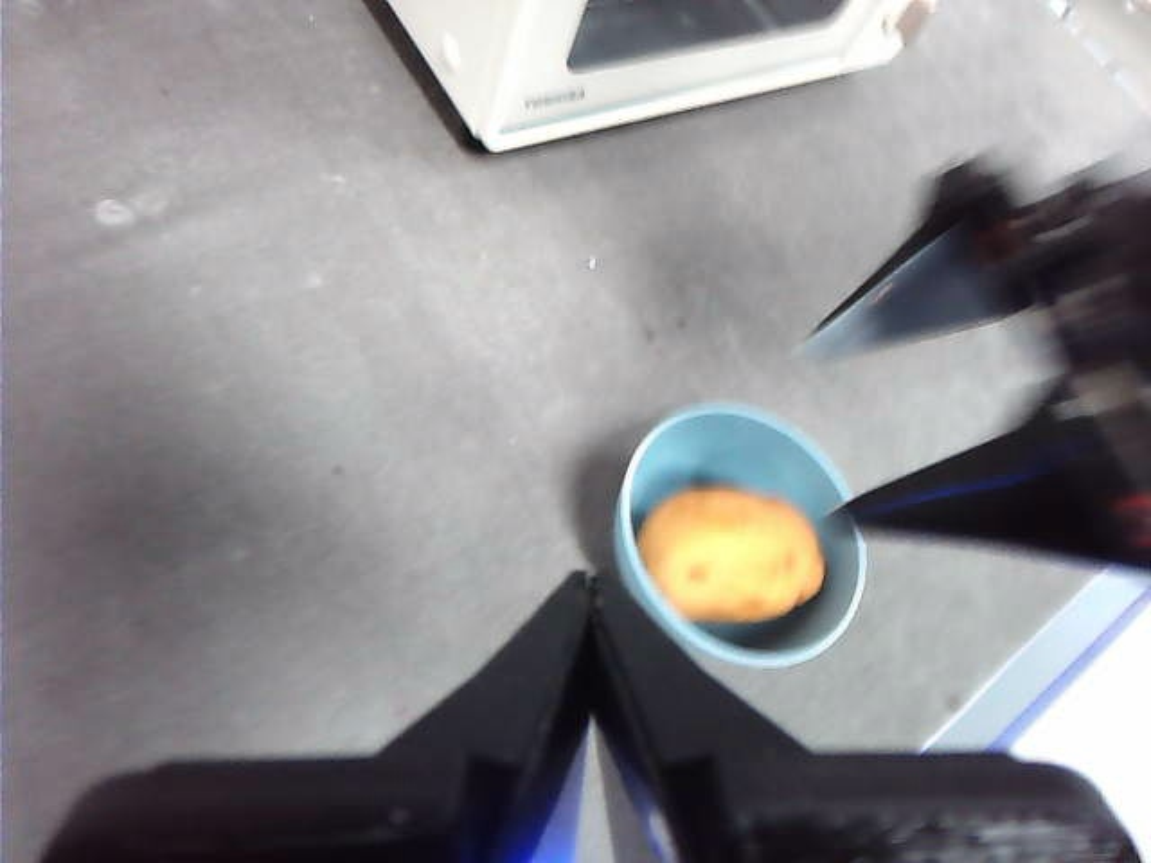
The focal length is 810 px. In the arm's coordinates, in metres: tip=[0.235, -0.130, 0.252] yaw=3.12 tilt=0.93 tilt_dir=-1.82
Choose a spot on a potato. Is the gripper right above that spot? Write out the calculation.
Potato: pixel (732, 552)
Where the gripper would land: (414, 810)
Error right in the image ~ 0.121 m
Error up in the image ~ 0.100 m
Image right, in the arm's axes = (cos(yaw), sin(yaw)) = (cos(3.12), sin(3.12)) = (-1.000, 0.022)
Image up, in the arm's axes = (-sin(yaw), cos(yaw)) = (-0.022, -1.000)
Move = error right * image right + error up * image up = 0.121 * (-1.000, 0.022) + 0.100 * (-0.022, -1.000) = (-0.123, -0.097) m
Target = tip + move = (0.235, -0.130) + (-0.123, -0.097) = (0.112, -0.227) m
Length of the move = sqrt((-0.123)**2 + (-0.097)**2) = 0.157 m
Lined up (within 0.02 m)? 0.157 >= 0.02, so no
